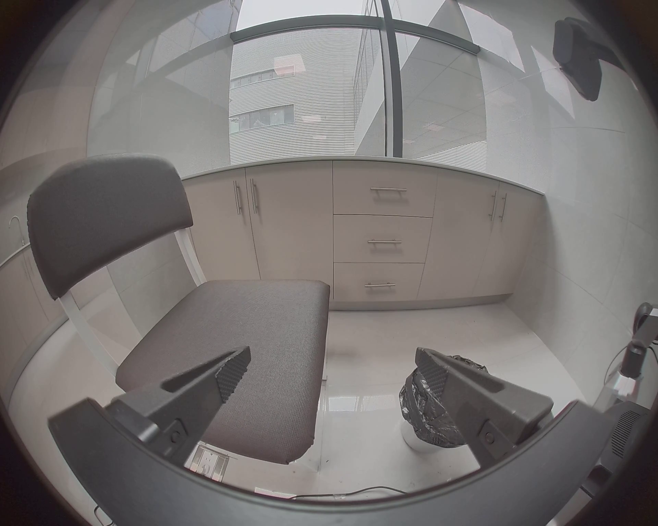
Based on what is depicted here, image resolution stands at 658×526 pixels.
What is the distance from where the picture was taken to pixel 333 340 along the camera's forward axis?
0.806 m

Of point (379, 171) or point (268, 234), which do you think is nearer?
point (379, 171)

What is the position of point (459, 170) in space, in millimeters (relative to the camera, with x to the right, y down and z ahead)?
(571, -407, 613)

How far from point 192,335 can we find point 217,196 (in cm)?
66.4

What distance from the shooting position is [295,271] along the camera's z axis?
0.846 m

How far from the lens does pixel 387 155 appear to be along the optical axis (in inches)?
40.58

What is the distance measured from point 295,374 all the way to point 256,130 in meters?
1.397

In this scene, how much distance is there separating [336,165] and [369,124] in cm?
66.0

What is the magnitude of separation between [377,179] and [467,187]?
43.1 cm

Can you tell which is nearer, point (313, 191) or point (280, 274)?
point (313, 191)

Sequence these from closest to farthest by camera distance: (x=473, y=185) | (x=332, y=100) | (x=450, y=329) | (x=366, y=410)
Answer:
1. (x=366, y=410)
2. (x=473, y=185)
3. (x=450, y=329)
4. (x=332, y=100)

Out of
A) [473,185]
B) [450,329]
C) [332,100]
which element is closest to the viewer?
[473,185]

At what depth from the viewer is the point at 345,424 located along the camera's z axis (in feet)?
1.491

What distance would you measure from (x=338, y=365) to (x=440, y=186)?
34.60 inches

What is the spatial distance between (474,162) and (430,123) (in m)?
0.438

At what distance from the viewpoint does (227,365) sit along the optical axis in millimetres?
72

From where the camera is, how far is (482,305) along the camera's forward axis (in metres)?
0.953

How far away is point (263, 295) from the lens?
1.234 feet

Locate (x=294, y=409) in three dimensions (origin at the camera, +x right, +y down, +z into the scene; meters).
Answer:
(-0.039, 0.167, 0.165)

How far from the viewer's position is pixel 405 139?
3.092ft

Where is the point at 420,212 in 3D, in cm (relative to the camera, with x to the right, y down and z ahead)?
(39.8, -22.3, 70.2)

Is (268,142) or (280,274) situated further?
(268,142)

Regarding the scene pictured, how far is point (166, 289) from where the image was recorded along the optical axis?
65.2 cm
